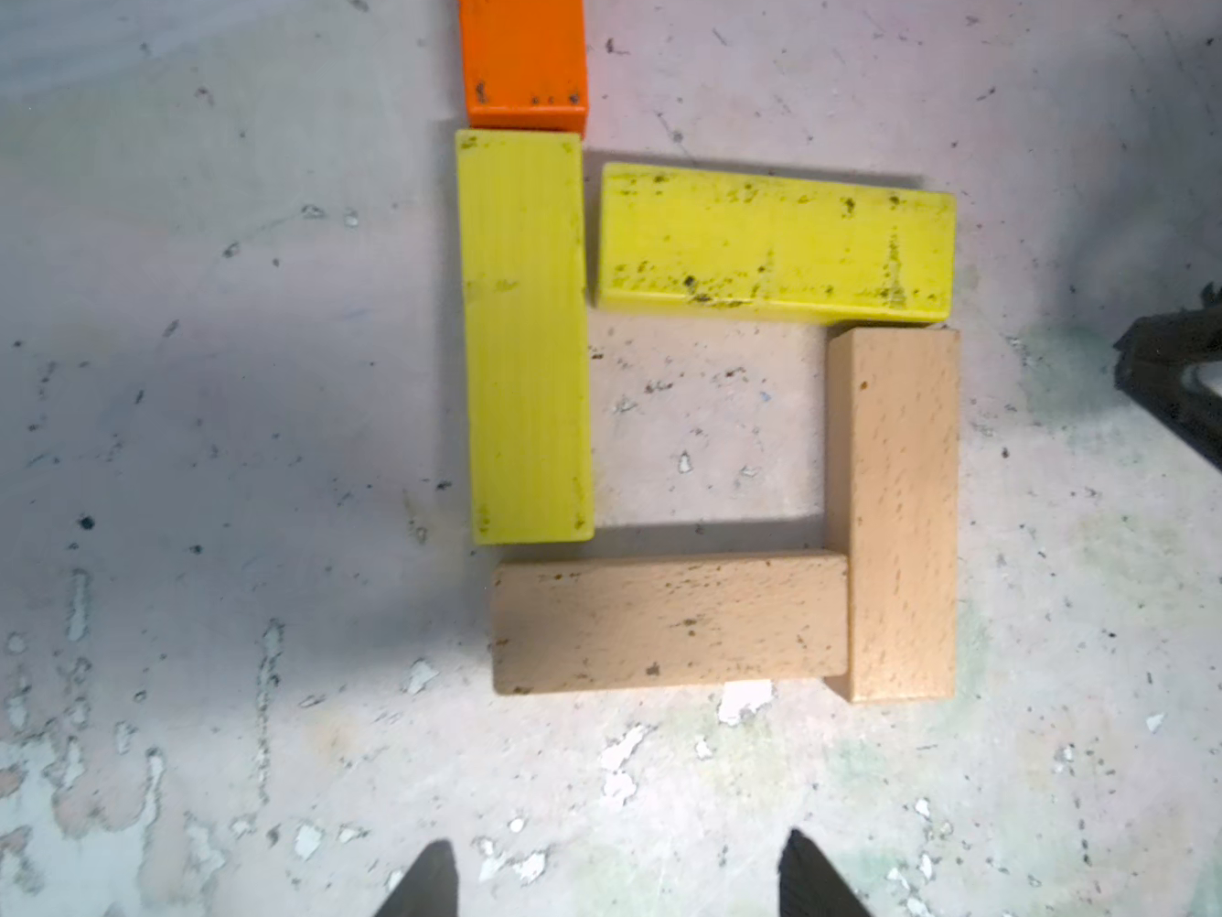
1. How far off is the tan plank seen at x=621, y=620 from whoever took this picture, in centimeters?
14.9 centimeters, roughly.
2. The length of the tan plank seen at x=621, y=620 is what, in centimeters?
Roughly 8.8 centimeters at its longest.
